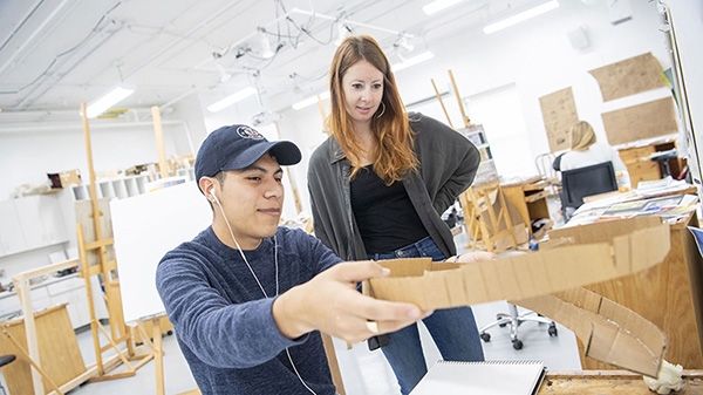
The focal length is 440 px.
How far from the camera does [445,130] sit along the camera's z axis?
1599 millimetres

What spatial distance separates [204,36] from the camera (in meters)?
6.30

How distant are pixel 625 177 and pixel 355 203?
5.23 m

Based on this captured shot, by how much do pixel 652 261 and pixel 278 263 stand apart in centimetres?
85

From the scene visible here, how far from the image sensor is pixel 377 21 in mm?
7324

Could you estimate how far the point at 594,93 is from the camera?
761 cm

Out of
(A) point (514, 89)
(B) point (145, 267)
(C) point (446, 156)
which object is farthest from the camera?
(A) point (514, 89)

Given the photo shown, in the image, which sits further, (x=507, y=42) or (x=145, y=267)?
(x=507, y=42)

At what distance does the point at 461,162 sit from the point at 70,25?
533 cm

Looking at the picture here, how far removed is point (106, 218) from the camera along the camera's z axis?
13.9ft

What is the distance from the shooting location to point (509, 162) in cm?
884

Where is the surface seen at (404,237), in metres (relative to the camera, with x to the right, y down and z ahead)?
(0.18, 0.13, 1.47)

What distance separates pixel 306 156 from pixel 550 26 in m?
6.37

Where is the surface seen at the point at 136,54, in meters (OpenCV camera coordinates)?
(-3.08, -2.05, 6.30)

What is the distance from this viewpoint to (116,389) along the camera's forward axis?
3.73 m

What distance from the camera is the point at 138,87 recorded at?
7680 millimetres

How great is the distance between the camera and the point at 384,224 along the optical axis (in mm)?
1490

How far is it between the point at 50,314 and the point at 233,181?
4.08 m

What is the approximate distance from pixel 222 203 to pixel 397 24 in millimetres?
7390

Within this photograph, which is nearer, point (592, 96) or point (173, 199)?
point (173, 199)

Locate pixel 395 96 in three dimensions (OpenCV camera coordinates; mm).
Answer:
(152, -349, 1521)

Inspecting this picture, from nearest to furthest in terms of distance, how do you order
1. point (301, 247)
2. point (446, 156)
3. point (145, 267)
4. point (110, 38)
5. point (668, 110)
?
1. point (301, 247)
2. point (446, 156)
3. point (145, 267)
4. point (110, 38)
5. point (668, 110)

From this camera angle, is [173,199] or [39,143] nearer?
[173,199]
